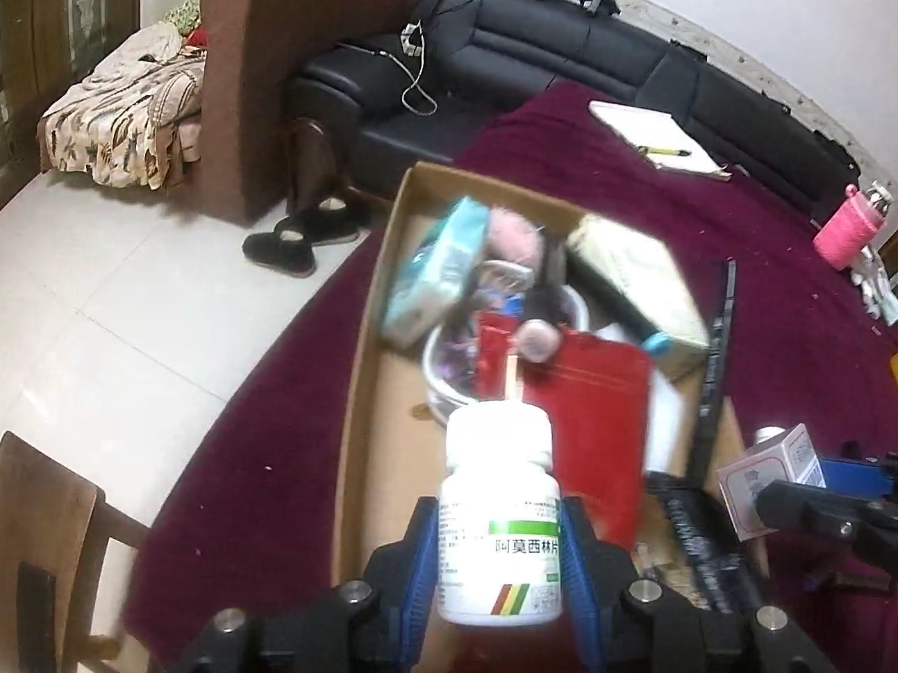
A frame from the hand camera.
Is the white pill bottle located at [499, 494]'s width bigger than 5cm?
no
Give the depth of the white pill bottle located at [499, 494] relative to the camera.
10.1cm
Between the white pill bottle located at [499, 494] and the small white box located at [785, 457], what's the distance?
11.8cm
